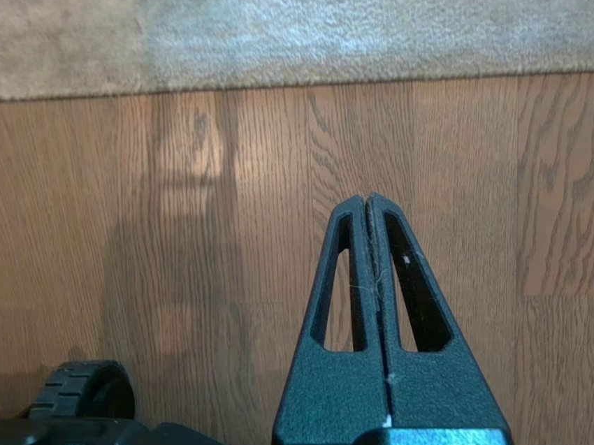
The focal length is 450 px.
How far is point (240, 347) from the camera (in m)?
0.592
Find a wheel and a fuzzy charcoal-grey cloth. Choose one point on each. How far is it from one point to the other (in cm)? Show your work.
Wheel: pixel (87, 391), depth ~ 50.4 cm
Fuzzy charcoal-grey cloth: pixel (28, 36), depth ~ 54.6 cm
Offset in the image plane ~ 42.8 cm
Depth offset = 54.6 - 50.4 = 4.2 cm
Total distance = sqrt(offset in the image plane**2 + depth offset**2) = sqrt(42.8**2 + 4.2**2) = 43.0 cm
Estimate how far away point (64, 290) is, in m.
0.596
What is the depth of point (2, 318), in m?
0.606
